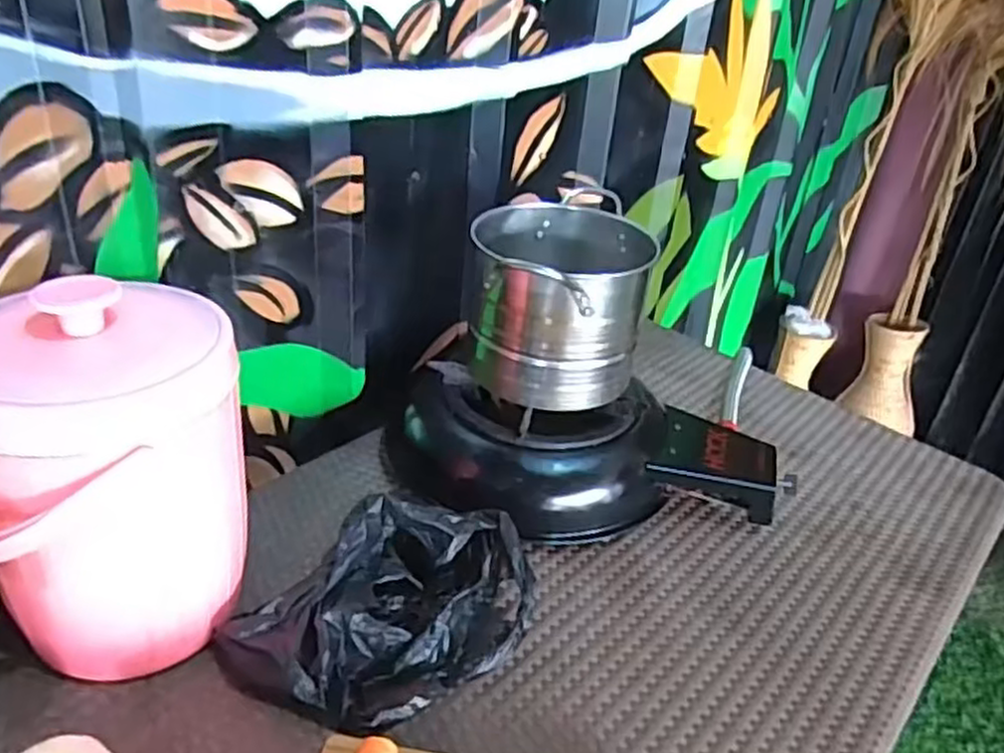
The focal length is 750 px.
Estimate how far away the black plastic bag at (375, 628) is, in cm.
70.9
